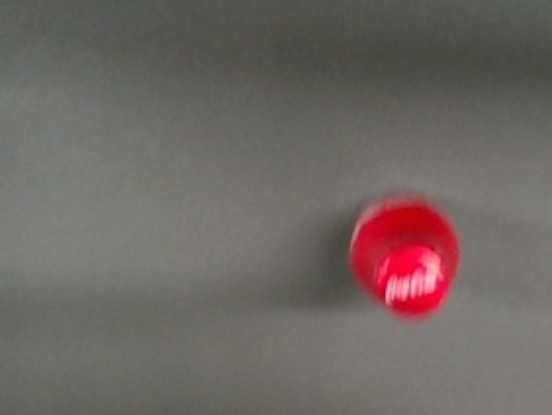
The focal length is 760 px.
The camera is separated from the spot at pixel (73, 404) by 48.1 cm.
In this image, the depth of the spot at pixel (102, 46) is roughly 46.7 cm.
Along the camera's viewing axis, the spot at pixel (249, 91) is 45.9 cm out.
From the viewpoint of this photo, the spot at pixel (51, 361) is 48.1 cm away.
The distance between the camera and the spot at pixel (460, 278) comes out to 44.9 cm.
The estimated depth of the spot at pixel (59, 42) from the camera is 47.0 cm.
